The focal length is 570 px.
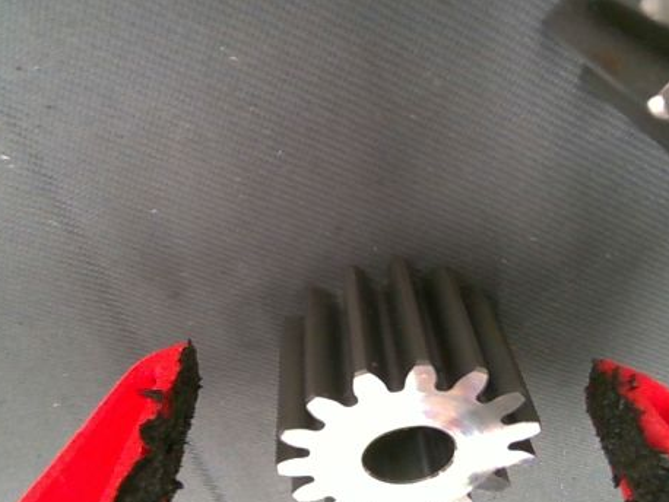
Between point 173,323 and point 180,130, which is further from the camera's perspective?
point 173,323

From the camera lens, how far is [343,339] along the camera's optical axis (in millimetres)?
91

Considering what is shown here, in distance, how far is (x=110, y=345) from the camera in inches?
4.35

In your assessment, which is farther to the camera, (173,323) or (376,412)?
(173,323)

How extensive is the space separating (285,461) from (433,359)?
0.090ft

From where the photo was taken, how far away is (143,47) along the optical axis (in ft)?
0.25

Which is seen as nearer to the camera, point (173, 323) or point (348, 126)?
point (348, 126)

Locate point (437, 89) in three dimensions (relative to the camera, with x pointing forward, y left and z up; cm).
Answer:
(8.3, -1.5, 2.4)

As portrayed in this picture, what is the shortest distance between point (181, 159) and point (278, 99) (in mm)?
18

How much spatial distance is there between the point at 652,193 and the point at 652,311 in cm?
2.9

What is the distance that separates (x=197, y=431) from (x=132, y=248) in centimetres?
5.1

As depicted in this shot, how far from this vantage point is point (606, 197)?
9.7 cm

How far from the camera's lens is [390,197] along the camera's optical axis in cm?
9.4

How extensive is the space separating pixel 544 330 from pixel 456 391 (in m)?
0.04

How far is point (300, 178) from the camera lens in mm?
91

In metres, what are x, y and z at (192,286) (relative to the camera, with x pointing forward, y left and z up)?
(0.103, 0.026, -0.006)

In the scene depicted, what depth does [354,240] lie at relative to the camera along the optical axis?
0.324ft

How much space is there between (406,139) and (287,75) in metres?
0.02

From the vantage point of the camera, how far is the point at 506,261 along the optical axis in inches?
4.07

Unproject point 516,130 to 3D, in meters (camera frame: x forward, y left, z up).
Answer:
(0.088, -0.028, 0.019)

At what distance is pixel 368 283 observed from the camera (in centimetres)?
10.2
